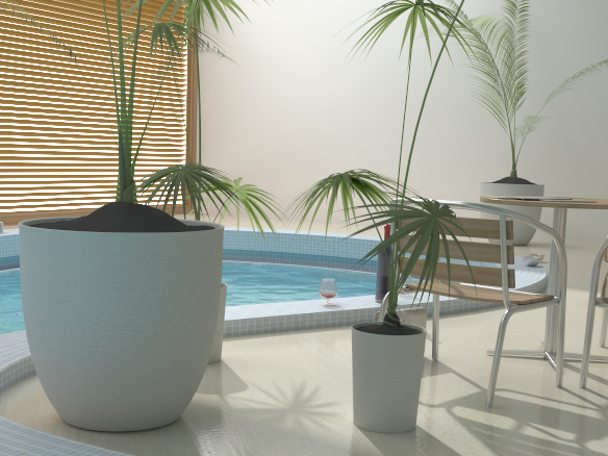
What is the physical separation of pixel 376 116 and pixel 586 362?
27.0 ft

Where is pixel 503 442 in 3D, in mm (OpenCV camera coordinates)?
(631, 681, 2917)

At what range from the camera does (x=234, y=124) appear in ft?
41.7

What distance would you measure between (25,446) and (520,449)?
4.87ft

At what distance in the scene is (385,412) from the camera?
2.96 meters

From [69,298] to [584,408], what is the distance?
6.21 feet

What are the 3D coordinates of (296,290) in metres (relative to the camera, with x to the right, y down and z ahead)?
(-0.07, 0.53, 7.77)

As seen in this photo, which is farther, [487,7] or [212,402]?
[487,7]

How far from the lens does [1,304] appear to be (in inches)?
260

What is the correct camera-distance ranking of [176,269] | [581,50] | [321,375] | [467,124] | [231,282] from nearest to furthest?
[176,269], [321,375], [231,282], [581,50], [467,124]

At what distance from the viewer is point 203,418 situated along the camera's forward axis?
10.1 ft

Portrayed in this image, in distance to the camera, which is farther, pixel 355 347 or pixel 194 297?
pixel 355 347

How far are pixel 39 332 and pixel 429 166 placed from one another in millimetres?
8907

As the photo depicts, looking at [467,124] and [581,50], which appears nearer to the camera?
[581,50]

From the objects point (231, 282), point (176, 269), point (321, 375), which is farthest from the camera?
point (231, 282)

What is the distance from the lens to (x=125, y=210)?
2.91m

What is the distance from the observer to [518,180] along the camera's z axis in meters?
9.74

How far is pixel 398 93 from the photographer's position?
1149 centimetres

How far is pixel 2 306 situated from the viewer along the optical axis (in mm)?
6527

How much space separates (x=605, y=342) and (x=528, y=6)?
6.56 meters

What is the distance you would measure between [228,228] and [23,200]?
261 centimetres

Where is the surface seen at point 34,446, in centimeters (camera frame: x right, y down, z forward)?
(-73, 59, 246)

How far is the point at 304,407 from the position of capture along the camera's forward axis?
10.6 ft
